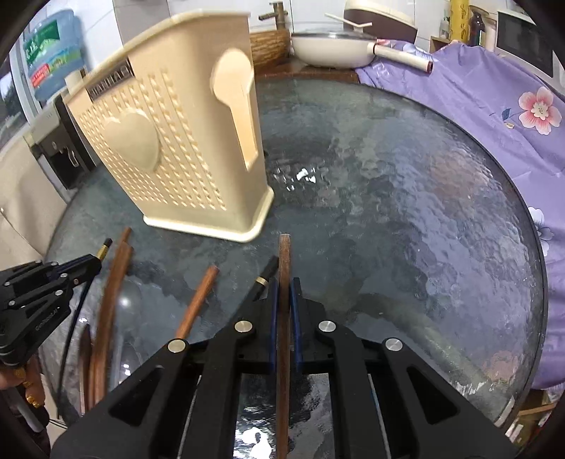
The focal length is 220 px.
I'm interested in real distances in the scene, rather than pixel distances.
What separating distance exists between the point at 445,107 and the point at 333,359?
24.75 inches

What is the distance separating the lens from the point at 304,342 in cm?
6.9

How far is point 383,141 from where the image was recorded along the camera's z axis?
0.253 metres

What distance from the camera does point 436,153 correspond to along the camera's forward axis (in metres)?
0.232

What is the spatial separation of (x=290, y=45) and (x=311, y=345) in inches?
35.15

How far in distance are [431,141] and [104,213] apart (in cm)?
48.9

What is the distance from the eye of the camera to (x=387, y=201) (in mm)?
188

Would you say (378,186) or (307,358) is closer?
(307,358)

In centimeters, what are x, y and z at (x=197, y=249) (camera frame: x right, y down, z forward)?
(-7.3, 1.8, 17.7)

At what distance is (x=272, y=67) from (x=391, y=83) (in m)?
0.395

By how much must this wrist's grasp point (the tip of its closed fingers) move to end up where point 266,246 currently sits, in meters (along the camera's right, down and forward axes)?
(-0.014, -0.022, 0.043)

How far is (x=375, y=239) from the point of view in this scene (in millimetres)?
164

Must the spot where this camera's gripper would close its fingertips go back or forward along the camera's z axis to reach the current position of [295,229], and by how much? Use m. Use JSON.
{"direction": "forward", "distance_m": 0.050}

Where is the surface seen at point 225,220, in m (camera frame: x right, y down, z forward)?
(-0.043, -0.006, 0.162)

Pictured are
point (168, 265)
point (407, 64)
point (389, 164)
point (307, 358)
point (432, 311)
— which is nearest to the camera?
point (307, 358)

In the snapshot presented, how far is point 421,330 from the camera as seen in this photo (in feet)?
0.378

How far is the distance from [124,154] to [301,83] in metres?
0.472

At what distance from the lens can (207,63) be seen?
2.79 inches

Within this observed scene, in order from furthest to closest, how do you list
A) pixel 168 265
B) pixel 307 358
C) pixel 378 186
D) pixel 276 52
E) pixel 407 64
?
pixel 276 52
pixel 407 64
pixel 378 186
pixel 168 265
pixel 307 358

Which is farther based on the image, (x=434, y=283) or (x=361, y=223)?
(x=361, y=223)

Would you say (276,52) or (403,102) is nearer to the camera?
(403,102)

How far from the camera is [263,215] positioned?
183 mm

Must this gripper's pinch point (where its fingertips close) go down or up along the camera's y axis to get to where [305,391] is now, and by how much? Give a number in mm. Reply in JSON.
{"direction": "down", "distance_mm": 63}

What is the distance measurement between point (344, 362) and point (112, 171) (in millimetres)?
209

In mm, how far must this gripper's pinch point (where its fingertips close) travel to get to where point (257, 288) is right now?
23

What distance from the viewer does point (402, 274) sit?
0.143 metres

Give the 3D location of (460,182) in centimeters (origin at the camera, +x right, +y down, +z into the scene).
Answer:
(21.7, -5.5, 19.4)
